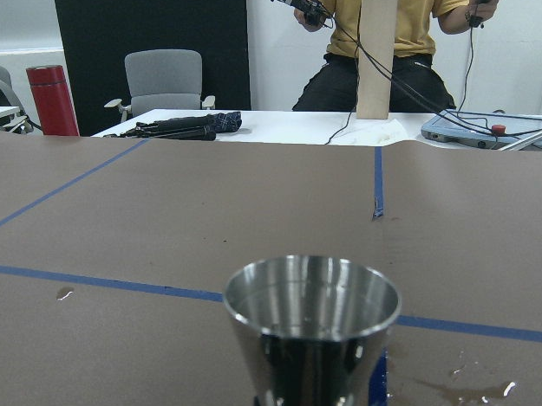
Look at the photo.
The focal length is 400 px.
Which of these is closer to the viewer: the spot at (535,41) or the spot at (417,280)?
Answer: Of the spot at (417,280) and the spot at (535,41), the one nearer the lens is the spot at (417,280).
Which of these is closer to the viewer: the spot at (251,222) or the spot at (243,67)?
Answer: Of the spot at (243,67) and the spot at (251,222), the one nearer the lens is the spot at (251,222).
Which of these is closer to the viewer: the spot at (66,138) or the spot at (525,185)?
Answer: Of the spot at (525,185) and the spot at (66,138), the one nearer the lens is the spot at (525,185).
